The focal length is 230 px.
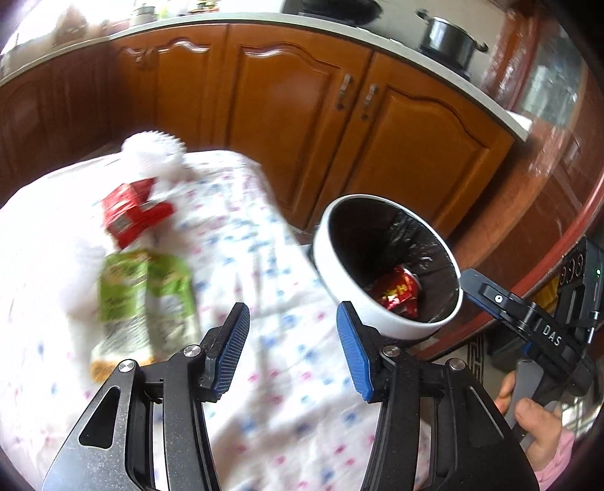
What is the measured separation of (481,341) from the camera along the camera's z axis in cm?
78.3

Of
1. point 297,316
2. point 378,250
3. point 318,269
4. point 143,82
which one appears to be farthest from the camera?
point 143,82

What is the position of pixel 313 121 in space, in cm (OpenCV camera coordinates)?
(6.4, -36.3, 59.5)

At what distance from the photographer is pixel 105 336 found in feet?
0.403

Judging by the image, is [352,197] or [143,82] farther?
[143,82]

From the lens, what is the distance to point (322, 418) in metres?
0.136

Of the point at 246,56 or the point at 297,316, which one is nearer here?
the point at 297,316

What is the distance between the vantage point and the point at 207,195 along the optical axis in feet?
0.856

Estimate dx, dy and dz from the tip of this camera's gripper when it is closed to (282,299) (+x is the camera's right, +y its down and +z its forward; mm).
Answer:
(-7, 9, 68)

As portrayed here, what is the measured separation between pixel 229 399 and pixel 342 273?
5.38 inches

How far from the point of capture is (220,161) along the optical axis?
1.048 ft

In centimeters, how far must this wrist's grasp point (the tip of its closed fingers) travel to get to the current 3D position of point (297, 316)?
6.5

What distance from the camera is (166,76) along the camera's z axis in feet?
2.086

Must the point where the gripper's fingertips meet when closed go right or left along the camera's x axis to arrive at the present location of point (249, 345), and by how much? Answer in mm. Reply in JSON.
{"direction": "left", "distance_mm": 32}

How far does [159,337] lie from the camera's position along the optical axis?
0.140m

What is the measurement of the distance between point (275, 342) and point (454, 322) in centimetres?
64.7

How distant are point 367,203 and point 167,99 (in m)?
0.911

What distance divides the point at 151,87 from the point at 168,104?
14.4 centimetres

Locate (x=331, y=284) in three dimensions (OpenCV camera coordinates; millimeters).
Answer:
(38, 34, 216)

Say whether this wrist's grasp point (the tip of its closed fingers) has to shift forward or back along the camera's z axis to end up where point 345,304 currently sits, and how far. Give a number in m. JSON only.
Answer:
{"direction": "back", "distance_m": 0.022}

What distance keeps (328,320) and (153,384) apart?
156mm

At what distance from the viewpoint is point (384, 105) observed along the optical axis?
48.7 cm

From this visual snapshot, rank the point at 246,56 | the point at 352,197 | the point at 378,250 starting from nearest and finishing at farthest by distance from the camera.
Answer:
1. the point at 352,197
2. the point at 378,250
3. the point at 246,56

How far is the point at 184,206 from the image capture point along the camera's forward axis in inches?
9.50

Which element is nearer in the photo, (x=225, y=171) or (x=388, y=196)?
(x=225, y=171)

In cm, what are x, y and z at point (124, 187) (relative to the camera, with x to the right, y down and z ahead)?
(-16.7, -6.1, 18.4)

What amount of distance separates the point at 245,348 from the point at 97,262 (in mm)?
137
